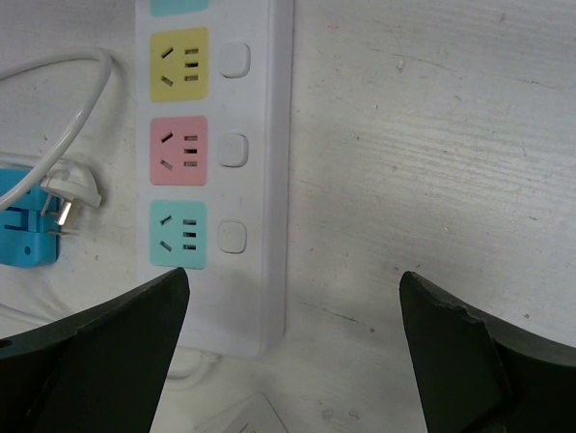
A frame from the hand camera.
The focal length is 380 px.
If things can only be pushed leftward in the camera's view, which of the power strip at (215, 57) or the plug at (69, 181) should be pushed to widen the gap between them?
the plug

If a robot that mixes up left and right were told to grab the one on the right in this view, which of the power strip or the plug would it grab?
the plug

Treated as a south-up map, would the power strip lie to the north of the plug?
no

